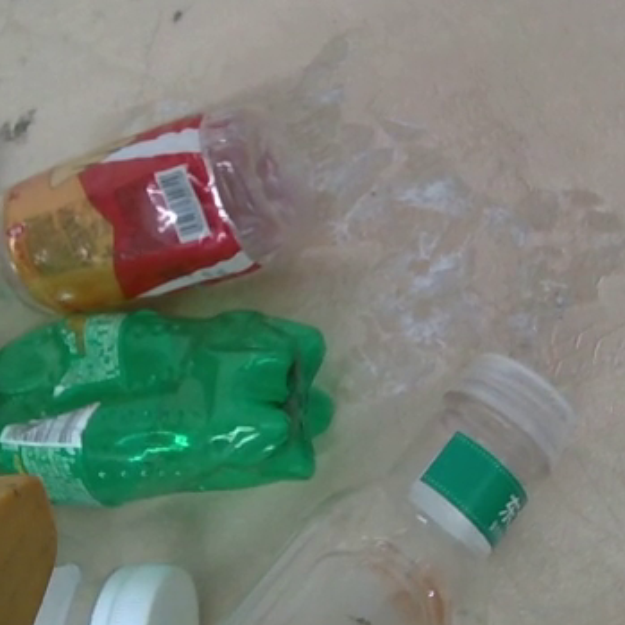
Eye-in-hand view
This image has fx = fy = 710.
Input: If I drag the green bottle at x=133, y=405 straight toward the white-capped bottle at x=371, y=602, which way does it move in the image, left or right?
Output: Right.
Input: Would the green bottle at x=133, y=405 have to shift right in the image to move horizontally toward the white-capped bottle at x=371, y=602?
Output: Yes.
